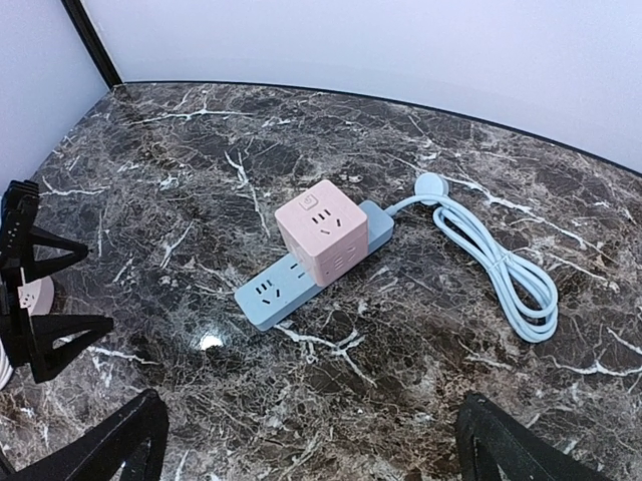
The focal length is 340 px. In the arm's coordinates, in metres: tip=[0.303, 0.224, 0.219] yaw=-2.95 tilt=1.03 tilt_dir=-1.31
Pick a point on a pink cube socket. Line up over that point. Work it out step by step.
Pink cube socket: pixel (322, 224)
Going straight down, the gripper lands at: (342, 432)
Error right in the image ≈ -0.006 m
Error up in the image ≈ 0.157 m
Image right, in the arm's axes = (cos(yaw), sin(yaw)) = (cos(-2.95), sin(-2.95)) = (-0.982, -0.190)
Image up, in the arm's axes = (-sin(yaw), cos(yaw)) = (0.190, -0.982)
Move = error right * image right + error up * image up = -0.006 * (-0.982, -0.190) + 0.157 * (0.190, -0.982) = (0.036, -0.153) m
New position = tip + move = (0.303, 0.224) + (0.036, -0.153) = (0.339, 0.071) m
Distance to move = sqrt(0.036^2 + (-0.153)^2) = 0.157 m
Lined up before moving (within 0.02 m)? 0.157 >= 0.02, so no
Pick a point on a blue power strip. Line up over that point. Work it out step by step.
Blue power strip: pixel (284, 286)
Going straight down, the gripper lands at: (342, 432)
Error right in the image ≈ -0.049 m
Error up in the image ≈ 0.133 m
Image right, in the arm's axes = (cos(yaw), sin(yaw)) = (cos(-2.95), sin(-2.95)) = (-0.982, -0.190)
Image up, in the arm's axes = (-sin(yaw), cos(yaw)) = (0.190, -0.982)
Move = error right * image right + error up * image up = -0.049 * (-0.982, -0.190) + 0.133 * (0.190, -0.982) = (0.073, -0.121) m
New position = tip + move = (0.303, 0.224) + (0.073, -0.121) = (0.376, 0.103) m
Distance to move = sqrt(0.073^2 + (-0.121)^2) = 0.141 m
Lined up before moving (within 0.02 m)? 0.141 >= 0.02, so no
